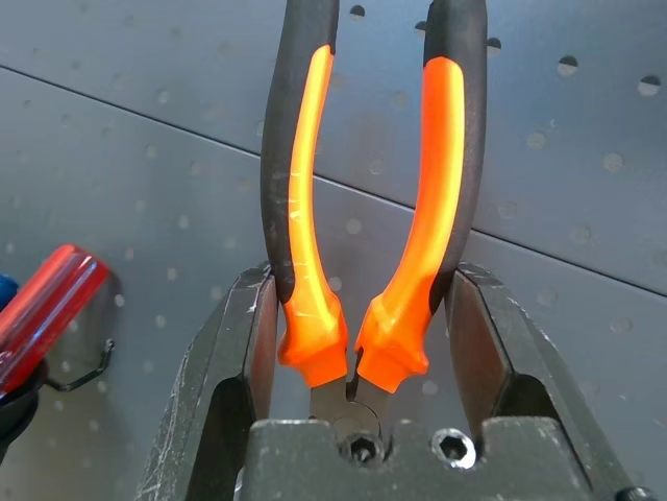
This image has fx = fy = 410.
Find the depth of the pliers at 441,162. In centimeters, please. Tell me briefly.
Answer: Depth: 11.5cm.
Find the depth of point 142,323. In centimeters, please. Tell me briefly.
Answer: Depth: 20.5cm.
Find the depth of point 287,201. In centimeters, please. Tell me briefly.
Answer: Depth: 11.7cm.
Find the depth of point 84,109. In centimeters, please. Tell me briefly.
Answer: Depth: 20.0cm.
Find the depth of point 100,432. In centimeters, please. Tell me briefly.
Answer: Depth: 22.3cm.
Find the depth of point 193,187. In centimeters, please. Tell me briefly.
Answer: Depth: 18.7cm.
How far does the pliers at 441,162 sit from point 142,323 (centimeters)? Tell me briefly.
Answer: Looks like 16.6cm.
